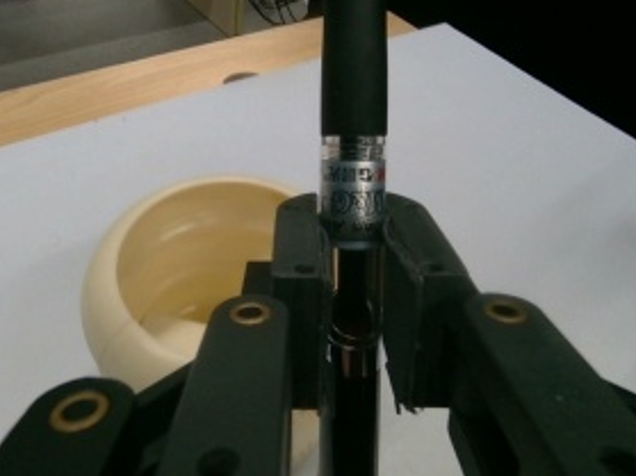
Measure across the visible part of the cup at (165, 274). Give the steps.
Real span: about 8.8 cm
Endpoints: (97, 363), (241, 176)
Span in the image = sqrt((241 - 97)^2 + (363 - 176)^2) = 236 px
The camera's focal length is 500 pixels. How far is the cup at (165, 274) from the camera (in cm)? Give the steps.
Distance = focal length * real span / span in the image = 500 * 8.8 / 236 = 18.6 cm
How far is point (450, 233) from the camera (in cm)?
33.9
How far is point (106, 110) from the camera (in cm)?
41.2
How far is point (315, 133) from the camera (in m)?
0.40
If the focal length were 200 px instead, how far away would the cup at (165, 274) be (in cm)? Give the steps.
Distance = focal length * real span / span in the image = 200 * 8.8 / 236 = 7.5 cm
